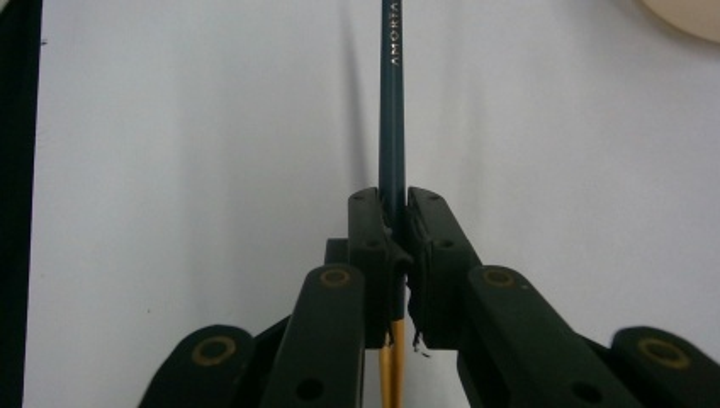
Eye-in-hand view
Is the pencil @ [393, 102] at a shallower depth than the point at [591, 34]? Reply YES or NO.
YES
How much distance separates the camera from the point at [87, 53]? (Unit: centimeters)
Approximately 17.9 centimeters
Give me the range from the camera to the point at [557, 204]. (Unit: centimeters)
Approximately 14.5 centimeters
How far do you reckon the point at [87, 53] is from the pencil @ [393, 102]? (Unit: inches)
Approximately 6.6 inches
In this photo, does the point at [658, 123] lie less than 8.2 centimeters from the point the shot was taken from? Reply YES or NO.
NO
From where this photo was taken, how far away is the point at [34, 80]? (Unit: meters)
Approximately 0.178 meters
